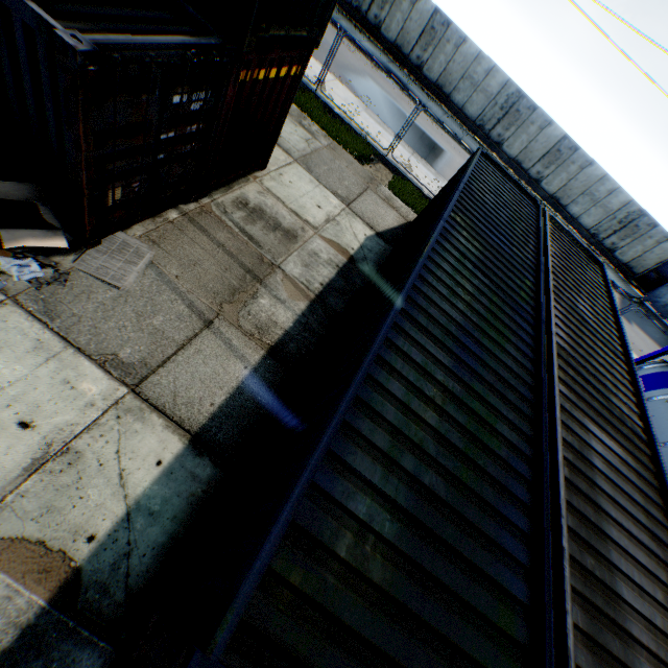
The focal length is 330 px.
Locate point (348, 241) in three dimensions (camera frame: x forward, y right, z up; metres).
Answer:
(9.36, 0.39, 2.59)

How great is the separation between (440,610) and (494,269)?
17.4 ft

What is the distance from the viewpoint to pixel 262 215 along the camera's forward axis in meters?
8.12

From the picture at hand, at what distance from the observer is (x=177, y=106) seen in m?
5.07

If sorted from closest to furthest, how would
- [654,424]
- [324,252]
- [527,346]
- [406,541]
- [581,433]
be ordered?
[406,541]
[581,433]
[527,346]
[324,252]
[654,424]

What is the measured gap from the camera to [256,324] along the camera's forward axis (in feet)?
21.2

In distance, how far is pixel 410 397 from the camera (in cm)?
343

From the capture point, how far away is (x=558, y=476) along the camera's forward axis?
12.5 feet

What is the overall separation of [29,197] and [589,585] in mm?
8555

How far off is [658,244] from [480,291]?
86.4 ft

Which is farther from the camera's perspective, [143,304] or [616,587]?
[143,304]

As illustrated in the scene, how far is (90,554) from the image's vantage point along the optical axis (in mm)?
3787

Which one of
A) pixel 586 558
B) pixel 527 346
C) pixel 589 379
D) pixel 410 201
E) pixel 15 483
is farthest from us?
pixel 410 201

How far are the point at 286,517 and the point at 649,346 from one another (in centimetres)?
2598

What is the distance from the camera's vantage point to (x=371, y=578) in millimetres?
2348

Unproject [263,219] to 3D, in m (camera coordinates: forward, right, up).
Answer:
(8.05, -1.70, 2.76)

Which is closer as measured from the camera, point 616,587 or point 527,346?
point 616,587

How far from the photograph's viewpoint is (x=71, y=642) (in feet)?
11.2

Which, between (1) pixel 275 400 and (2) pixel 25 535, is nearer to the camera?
(2) pixel 25 535

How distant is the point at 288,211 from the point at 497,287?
216 inches

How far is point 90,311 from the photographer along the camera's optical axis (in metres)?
5.07

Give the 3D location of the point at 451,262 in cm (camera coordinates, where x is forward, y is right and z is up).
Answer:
(540, 190, 116)

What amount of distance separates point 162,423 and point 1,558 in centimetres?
196
